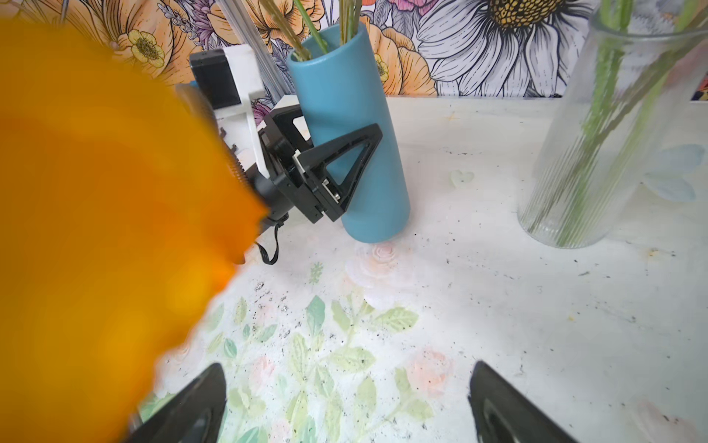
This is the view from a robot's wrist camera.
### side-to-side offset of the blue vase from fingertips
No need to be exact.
Left: 5 mm.

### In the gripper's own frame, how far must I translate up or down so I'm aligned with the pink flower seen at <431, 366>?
Down: 156 mm.

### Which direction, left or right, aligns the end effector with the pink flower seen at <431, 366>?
Right.

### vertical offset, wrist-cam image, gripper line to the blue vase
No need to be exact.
Up: 101 mm.

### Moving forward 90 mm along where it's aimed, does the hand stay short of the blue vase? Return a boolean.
True

